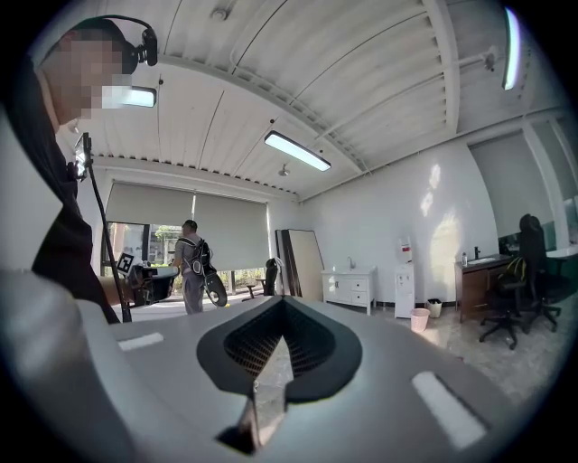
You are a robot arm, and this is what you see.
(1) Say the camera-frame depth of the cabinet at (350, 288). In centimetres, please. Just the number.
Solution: 233
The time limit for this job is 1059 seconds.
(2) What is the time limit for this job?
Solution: 1059 seconds
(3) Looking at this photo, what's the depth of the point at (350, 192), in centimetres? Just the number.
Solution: 294
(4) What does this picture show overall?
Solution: A fisheye view over a grey gripper shows a bright white-walled room with two people, white cabinets, a desk and office chairs.
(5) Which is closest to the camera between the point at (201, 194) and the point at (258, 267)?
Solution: point at (201, 194)
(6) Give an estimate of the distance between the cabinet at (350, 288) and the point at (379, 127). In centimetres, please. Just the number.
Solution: 281
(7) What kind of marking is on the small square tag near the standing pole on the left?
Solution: A black-and-white square pattern
